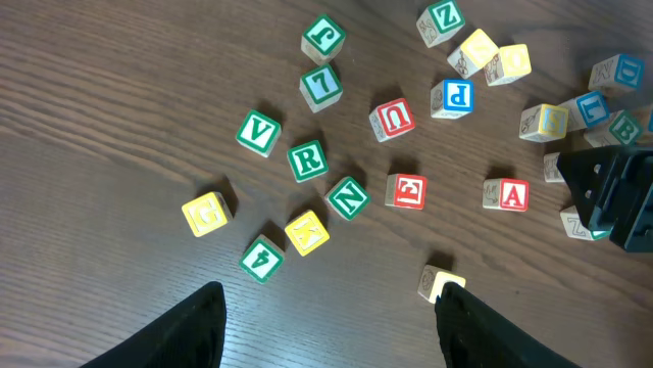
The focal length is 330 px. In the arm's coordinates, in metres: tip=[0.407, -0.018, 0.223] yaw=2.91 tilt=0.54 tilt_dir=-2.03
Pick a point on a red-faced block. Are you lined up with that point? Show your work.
Red-faced block: pixel (404, 185)
Where the gripper would land: (296, 237)
Error right in the picture ≈ 0.098 m
Error up in the picture ≈ 0.047 m
Picture right, in the arm's axes = (cos(yaw), sin(yaw)) = (cos(2.91), sin(2.91)) = (-0.973, 0.230)
Picture up, in the arm's axes = (-sin(yaw), cos(yaw)) = (-0.230, -0.973)
Move = error right × picture right + error up × picture up = 0.098 × (-0.973, 0.230) + 0.047 × (-0.230, -0.973) = (-0.106, -0.023) m
New position = tip + move = (0.407, -0.018) + (-0.106, -0.023) = (0.301, -0.041) m
Distance to move = √((-0.106)² + (-0.023)²) = 0.108 m
Lined up (within 0.02 m)? 0.108 ≥ 0.02, so no
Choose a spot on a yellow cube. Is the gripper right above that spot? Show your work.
Yellow cube: pixel (207, 213)
Where the gripper would land: (296, 237)
Error right in the picture ≈ -0.077 m
Error up in the picture ≈ 0.020 m
Picture right, in the arm's axes = (cos(yaw), sin(yaw)) = (cos(2.91), sin(2.91)) = (-0.973, 0.230)
Picture up, in the arm's axes = (-sin(yaw), cos(yaw)) = (-0.230, -0.973)
Move = error right × picture right + error up × picture up = -0.077 × (-0.973, 0.230) + 0.020 × (-0.230, -0.973) = (0.070, -0.037) m
New position = tip + move = (0.407, -0.018) + (0.070, -0.037) = (0.477, -0.055) m
Distance to move = √(0.070² + (-0.037)²) = 0.079 m
Lined up (within 0.02 m)? 0.079 ≥ 0.02, so no
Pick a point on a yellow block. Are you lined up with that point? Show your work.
Yellow block: pixel (480, 47)
Where the gripper would land: (296, 237)
Error right in the picture ≈ 0.173 m
Error up in the picture ≈ 0.182 m
Picture right, in the arm's axes = (cos(yaw), sin(yaw)) = (cos(2.91), sin(2.91)) = (-0.973, 0.230)
Picture up, in the arm's axes = (-sin(yaw), cos(yaw)) = (-0.230, -0.973)
Move = error right × picture right + error up × picture up = 0.173 × (-0.973, 0.230) + 0.182 × (-0.230, -0.973) = (-0.210, -0.137) m
New position = tip + move = (0.407, -0.018) + (-0.210, -0.137) = (0.197, -0.155) m
Distance to move = √((-0.210)² + (-0.137)²) = 0.251 m
Lined up (within 0.02 m)? 0.251 ≥ 0.02, so no
